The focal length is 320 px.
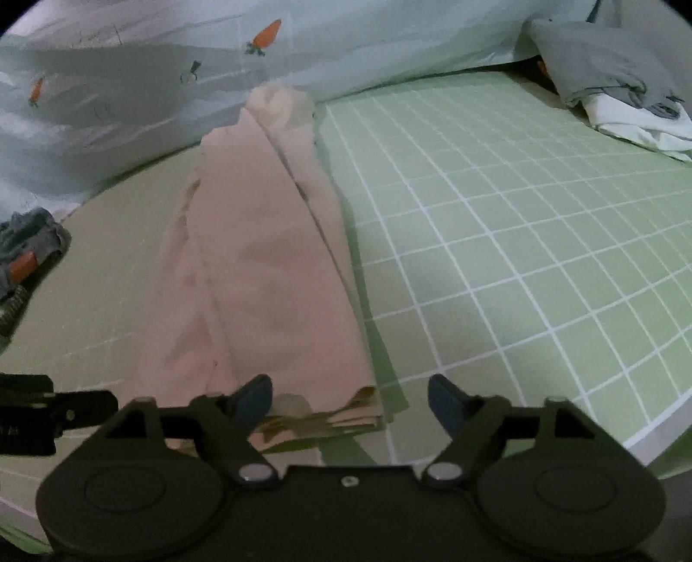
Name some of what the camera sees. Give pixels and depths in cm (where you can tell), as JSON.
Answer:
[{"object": "pale pink garment", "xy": [267, 267]}, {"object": "green grid sheet", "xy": [497, 243], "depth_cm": 22.7}]

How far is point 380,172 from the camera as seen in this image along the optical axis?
30.4 cm

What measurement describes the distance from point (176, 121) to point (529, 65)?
2.459ft

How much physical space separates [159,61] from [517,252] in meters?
0.552

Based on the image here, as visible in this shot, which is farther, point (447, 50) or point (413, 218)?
point (447, 50)

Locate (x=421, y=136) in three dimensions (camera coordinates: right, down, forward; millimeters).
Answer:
(81, -198, 346)

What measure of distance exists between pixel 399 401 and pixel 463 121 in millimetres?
375

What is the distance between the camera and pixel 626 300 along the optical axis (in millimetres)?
175

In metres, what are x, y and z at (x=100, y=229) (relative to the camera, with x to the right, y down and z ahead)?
(-0.424, -0.119, 0.401)

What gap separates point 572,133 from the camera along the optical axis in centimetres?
32.4

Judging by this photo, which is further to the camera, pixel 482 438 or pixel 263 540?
pixel 482 438

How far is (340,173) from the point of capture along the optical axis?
313mm

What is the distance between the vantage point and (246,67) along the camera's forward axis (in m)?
0.379

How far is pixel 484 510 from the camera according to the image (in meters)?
0.042

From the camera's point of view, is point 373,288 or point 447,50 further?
point 447,50

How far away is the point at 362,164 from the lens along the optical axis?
1.044 ft

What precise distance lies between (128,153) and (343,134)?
42.3 centimetres

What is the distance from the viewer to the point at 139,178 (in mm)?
477
